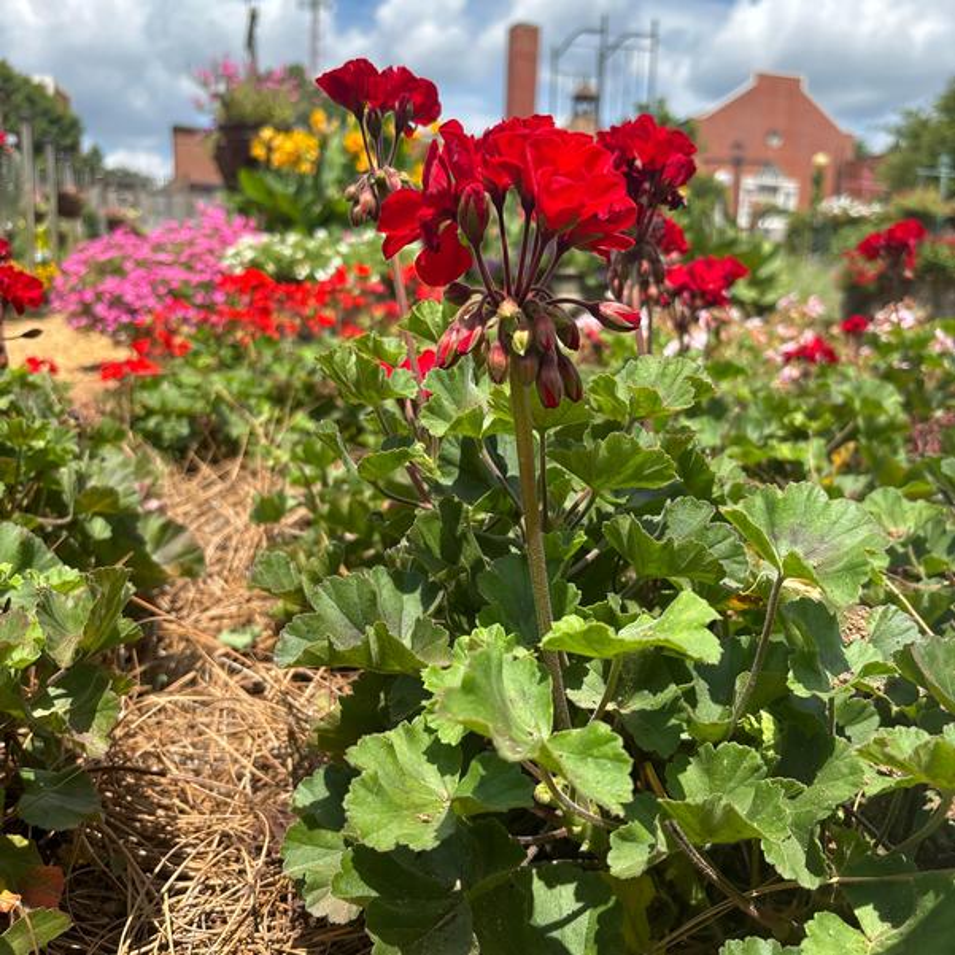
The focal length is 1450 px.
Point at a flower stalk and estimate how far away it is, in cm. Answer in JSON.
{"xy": [536, 534], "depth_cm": 69.5}
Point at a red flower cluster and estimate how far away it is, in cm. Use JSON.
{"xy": [487, 180], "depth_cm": 65.5}
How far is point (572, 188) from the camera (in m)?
0.637
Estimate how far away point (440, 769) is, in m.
0.709
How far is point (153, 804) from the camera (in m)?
0.914
